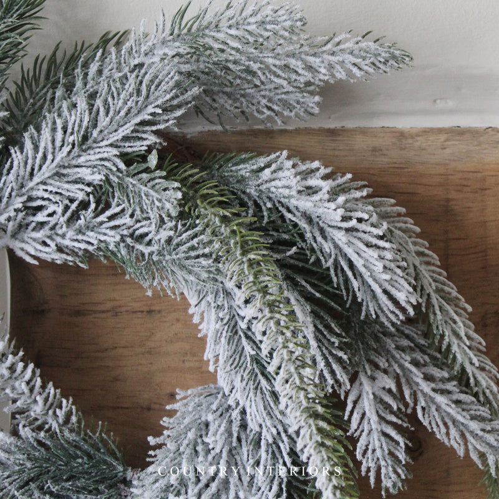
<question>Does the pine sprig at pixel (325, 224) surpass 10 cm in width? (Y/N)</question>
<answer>N.</answer>
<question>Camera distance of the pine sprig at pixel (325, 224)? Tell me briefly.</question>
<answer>It's 44.8 cm away.</answer>
